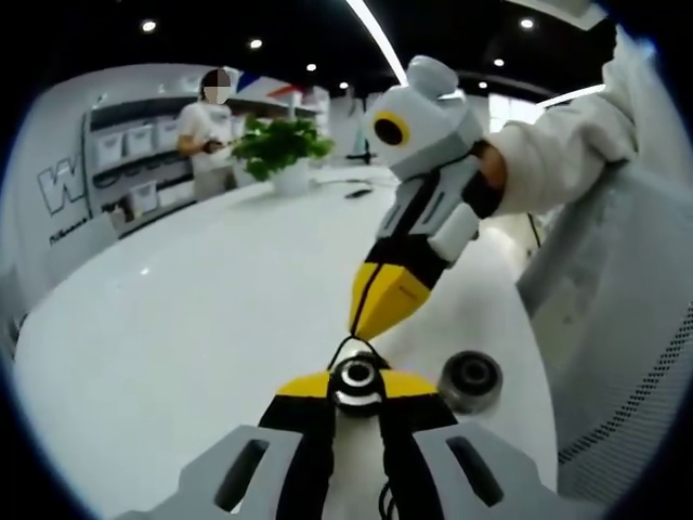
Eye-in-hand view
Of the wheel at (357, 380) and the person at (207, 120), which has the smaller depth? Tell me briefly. The wheel is the nearer one.
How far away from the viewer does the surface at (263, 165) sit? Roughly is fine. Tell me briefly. Roughly 26 inches from the viewpoint.
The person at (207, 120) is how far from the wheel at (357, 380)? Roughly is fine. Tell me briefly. Looks like 64 inches.
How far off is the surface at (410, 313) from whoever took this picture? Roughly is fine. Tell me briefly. 5 inches.
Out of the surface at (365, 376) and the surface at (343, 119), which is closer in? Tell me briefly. The surface at (365, 376) sits closer.
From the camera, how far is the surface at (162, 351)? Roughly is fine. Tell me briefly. The camera is 6 inches from the surface at (162, 351).
